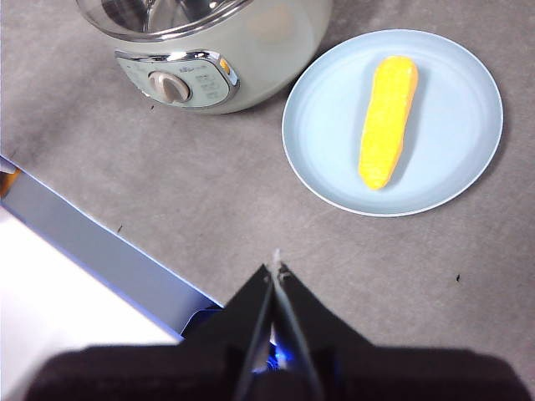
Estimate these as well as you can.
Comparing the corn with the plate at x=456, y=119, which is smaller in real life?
the corn

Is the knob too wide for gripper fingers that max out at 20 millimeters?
yes

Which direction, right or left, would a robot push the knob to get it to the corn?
right

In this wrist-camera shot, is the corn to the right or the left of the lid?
right

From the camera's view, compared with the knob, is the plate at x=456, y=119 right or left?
right

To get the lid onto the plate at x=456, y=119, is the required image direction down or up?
down

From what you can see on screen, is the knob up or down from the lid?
down

